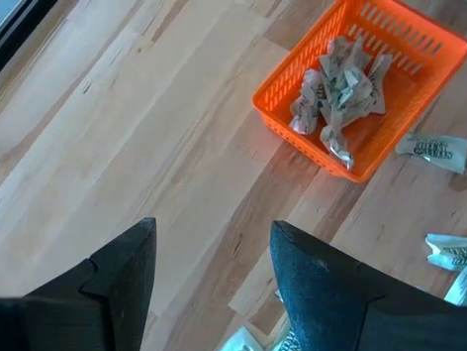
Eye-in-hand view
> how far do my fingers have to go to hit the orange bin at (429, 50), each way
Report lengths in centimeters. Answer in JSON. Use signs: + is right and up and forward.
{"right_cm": 20.3, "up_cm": 6.8, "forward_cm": 20.8}
